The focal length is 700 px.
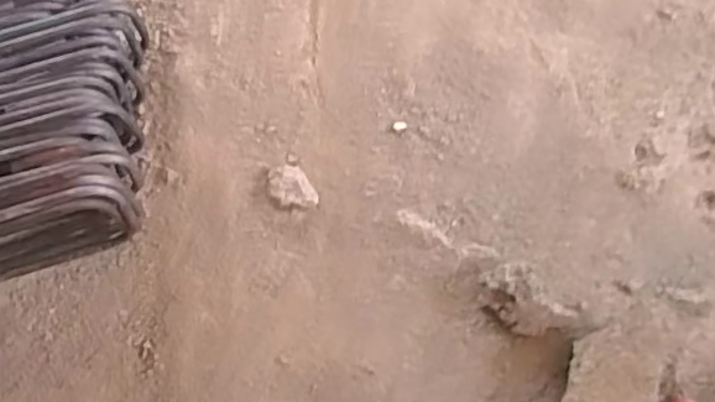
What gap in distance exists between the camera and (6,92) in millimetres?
410

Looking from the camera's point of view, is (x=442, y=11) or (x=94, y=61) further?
(x=442, y=11)

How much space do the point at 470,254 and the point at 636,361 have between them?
123 millimetres

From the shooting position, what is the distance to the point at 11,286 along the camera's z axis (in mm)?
463

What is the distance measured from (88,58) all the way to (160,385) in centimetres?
22.1

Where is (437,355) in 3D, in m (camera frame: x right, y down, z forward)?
(0.053, 0.106, 0.483)

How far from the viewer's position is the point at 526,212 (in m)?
0.509

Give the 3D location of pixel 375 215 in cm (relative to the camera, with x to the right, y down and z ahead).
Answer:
(1.1, 1.0, 49.7)

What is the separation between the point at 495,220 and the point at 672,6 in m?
0.217

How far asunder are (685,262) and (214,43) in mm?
371

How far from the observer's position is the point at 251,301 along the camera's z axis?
0.479 metres

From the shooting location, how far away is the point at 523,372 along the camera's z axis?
0.487 meters

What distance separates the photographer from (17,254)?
46.5cm

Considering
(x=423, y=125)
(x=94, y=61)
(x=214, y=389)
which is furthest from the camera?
(x=423, y=125)

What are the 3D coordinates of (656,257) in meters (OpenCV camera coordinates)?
(0.208, 0.040, 0.511)

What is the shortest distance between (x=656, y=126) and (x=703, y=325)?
5.67 inches

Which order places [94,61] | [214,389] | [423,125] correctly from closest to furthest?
[94,61]
[214,389]
[423,125]

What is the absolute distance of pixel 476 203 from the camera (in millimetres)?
506

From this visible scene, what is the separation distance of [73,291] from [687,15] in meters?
0.494

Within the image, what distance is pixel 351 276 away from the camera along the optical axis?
0.489 metres

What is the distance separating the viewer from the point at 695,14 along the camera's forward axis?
0.548 m

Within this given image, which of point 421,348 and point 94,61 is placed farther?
point 421,348
